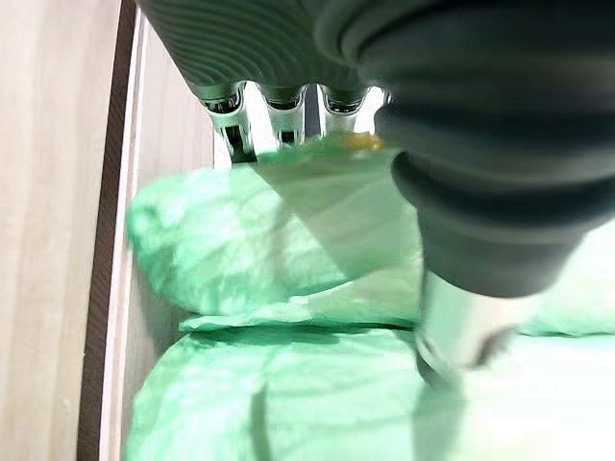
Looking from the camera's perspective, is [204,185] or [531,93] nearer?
[531,93]

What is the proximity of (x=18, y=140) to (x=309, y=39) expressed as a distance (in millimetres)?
98

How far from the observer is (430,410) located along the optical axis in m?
0.082

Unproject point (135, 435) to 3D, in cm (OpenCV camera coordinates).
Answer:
(-5.5, 5.7, 9.3)

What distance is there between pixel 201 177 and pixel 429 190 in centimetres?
10.1

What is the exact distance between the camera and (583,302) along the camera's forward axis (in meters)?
0.102

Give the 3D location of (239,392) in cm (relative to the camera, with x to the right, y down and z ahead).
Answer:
(-2.2, 4.4, 9.2)

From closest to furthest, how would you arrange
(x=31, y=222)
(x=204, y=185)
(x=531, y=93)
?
(x=531, y=93), (x=31, y=222), (x=204, y=185)

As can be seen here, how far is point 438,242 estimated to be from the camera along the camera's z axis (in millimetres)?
65

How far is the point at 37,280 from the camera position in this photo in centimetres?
9.8

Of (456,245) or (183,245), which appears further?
(183,245)

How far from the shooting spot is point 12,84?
93 mm

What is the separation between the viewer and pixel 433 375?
0.088 meters

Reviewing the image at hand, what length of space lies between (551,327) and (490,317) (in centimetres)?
6.1

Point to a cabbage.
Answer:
(287, 241)

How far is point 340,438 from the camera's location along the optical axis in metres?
0.079

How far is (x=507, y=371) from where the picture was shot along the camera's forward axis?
0.085m

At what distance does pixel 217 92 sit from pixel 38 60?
58 millimetres
